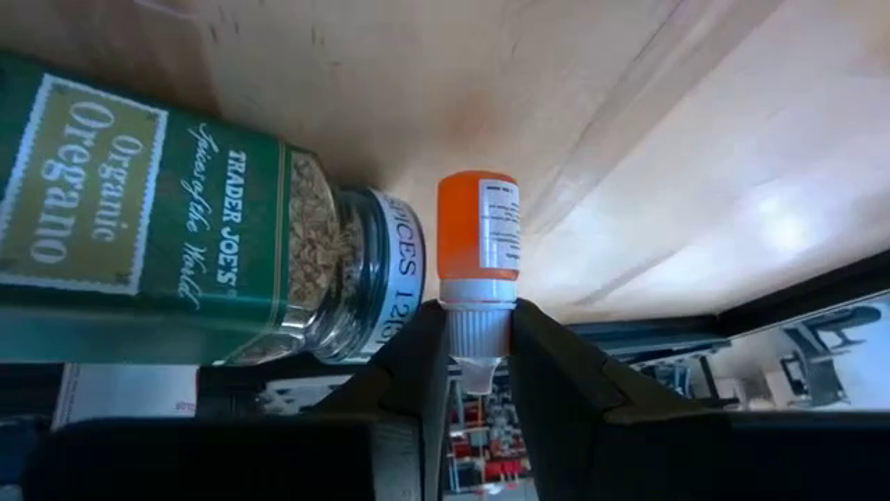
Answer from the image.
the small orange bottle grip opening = 1.6 centimetres.
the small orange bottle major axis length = 4.9 centimetres.
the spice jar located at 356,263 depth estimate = 9.8 centimetres.
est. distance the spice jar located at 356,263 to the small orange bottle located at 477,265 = 2.6 centimetres.
